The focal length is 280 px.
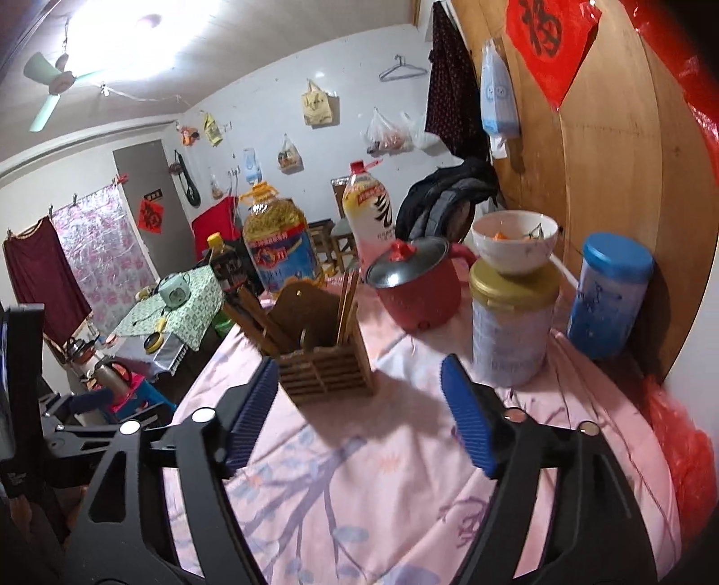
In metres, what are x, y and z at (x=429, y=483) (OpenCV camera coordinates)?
(0.087, 0.246, 0.275)

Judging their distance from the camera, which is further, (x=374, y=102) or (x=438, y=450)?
(x=374, y=102)

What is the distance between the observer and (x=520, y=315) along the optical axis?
29.6 centimetres

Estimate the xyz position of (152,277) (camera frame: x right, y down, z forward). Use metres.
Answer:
(-2.099, -0.102, 2.219)

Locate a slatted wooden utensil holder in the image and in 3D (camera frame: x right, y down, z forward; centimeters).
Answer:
(325, 366), at (-5.2, 11.8, 39.8)

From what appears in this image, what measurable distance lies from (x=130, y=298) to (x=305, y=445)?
2.581m

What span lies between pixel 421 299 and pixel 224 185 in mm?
2985

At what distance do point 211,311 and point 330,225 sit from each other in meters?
1.404

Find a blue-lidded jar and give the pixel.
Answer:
(606, 292)

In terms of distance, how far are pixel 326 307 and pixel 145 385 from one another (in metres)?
1.386

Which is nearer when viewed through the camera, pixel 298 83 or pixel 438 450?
pixel 438 450

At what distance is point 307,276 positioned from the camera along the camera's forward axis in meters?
0.685

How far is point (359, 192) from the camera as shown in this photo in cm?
56.8

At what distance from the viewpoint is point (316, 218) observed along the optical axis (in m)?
2.775

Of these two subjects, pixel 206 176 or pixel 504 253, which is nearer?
pixel 504 253

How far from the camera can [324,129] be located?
2.279 metres

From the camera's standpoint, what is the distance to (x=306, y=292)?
1.322ft

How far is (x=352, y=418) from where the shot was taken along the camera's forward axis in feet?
1.308

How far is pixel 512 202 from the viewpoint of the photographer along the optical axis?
0.946m
